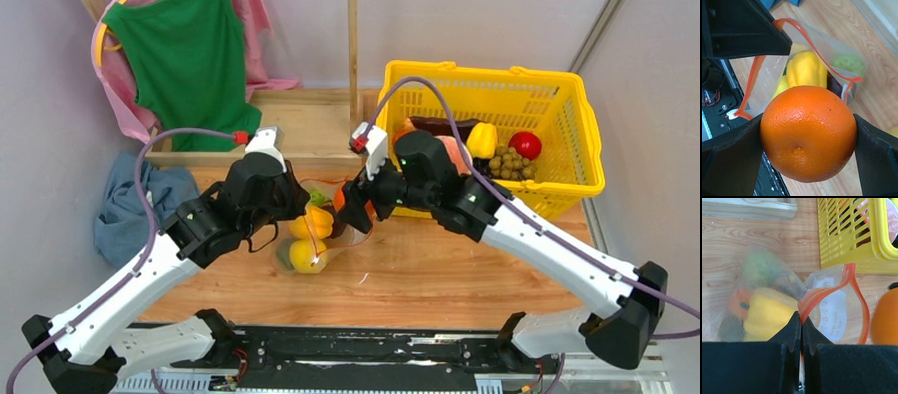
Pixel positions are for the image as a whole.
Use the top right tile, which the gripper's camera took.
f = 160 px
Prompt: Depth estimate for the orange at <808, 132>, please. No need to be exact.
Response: 10 cm

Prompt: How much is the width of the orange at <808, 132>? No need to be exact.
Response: 7 cm

